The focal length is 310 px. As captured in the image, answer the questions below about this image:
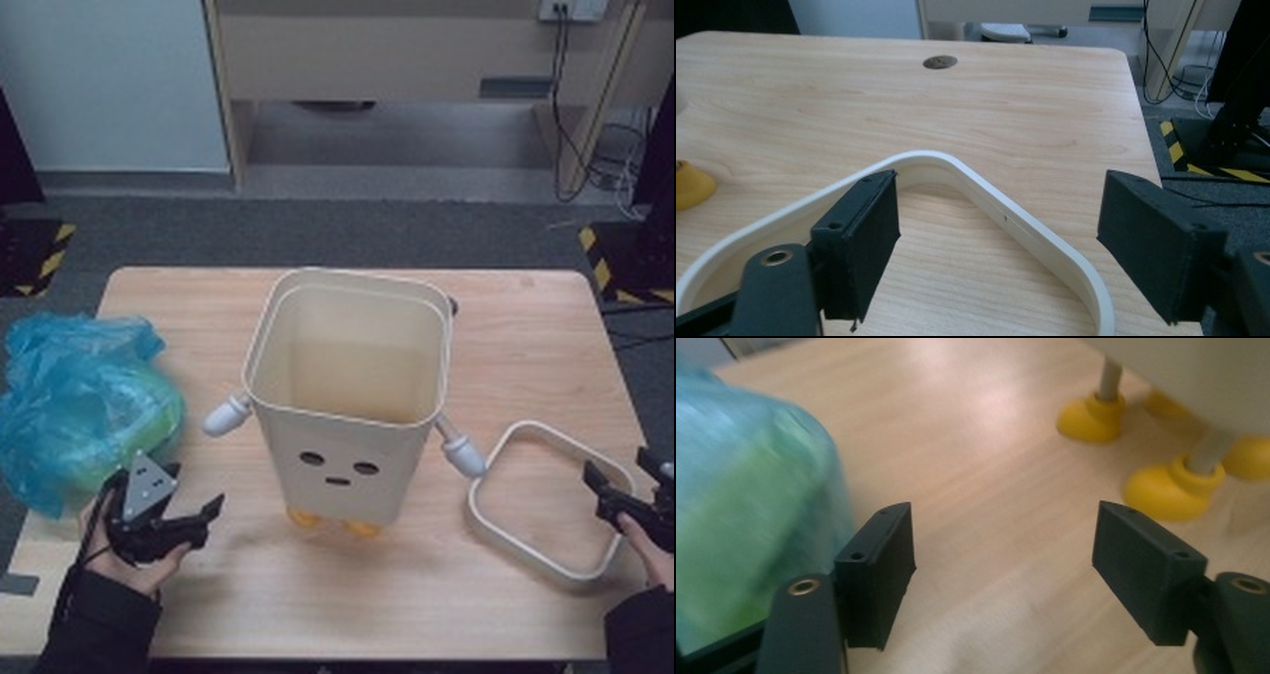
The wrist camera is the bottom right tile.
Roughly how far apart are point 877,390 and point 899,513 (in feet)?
0.81

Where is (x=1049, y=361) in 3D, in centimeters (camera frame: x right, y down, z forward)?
(7.6, -14.6, 30.5)

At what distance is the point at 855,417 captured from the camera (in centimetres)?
27.1

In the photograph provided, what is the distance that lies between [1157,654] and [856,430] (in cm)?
25.6

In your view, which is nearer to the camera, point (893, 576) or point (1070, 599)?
point (893, 576)

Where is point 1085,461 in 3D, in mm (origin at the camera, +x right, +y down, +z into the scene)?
(80, -31, 216)

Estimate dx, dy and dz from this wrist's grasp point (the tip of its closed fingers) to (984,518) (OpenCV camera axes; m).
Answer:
(-0.003, 0.001, 0.079)

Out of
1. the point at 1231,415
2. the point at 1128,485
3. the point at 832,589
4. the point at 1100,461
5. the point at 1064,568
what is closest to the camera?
the point at 832,589

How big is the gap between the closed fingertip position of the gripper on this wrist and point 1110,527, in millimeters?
38

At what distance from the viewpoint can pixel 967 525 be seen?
0.627ft

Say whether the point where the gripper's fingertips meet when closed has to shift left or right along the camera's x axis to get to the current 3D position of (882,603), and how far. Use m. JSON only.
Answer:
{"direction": "left", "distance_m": 0.031}

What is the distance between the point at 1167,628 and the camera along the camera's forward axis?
0.07 meters

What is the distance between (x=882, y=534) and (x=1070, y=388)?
9.81 inches

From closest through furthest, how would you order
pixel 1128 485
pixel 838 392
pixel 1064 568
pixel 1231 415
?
1. pixel 1231 415
2. pixel 1064 568
3. pixel 1128 485
4. pixel 838 392

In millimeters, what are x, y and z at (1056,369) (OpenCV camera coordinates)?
(80, -133, 294)

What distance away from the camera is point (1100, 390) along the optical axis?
0.682 feet

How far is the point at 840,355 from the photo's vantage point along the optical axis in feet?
1.16

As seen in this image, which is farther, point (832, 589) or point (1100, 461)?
point (1100, 461)

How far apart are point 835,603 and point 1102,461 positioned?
0.20m

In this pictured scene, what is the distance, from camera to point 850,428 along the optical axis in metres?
0.26

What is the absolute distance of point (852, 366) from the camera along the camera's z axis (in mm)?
333

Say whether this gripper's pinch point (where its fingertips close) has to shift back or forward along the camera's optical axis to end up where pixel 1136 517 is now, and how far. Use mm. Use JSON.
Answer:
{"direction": "back", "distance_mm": 24}

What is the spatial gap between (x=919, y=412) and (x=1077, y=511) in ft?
0.53

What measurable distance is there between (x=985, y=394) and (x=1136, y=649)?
22.6 cm

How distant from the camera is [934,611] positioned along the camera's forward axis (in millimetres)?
159

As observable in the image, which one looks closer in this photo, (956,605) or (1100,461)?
(956,605)

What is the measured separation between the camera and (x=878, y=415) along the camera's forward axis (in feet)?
0.89
